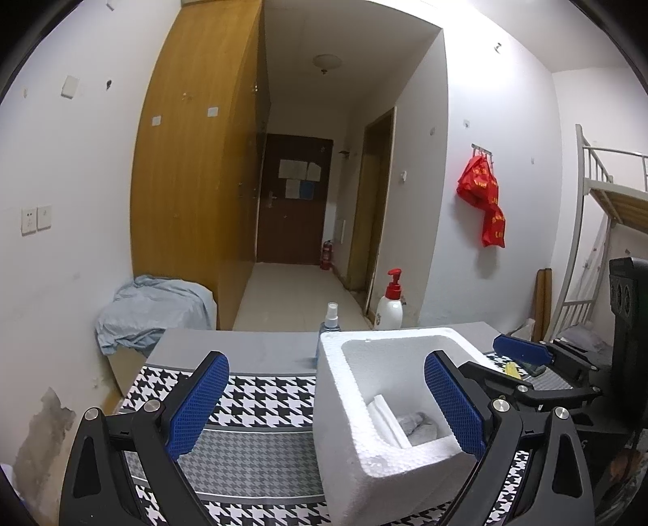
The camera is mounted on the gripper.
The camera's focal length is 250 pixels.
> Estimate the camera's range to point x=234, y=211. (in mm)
1731 millimeters.
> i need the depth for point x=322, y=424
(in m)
0.236 meters.
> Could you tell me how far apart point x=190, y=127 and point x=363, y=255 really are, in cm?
230.9 centimeters.
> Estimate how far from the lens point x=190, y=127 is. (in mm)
1030 millimeters.
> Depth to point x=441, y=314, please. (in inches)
62.2 inches.
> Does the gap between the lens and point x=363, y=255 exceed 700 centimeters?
No.
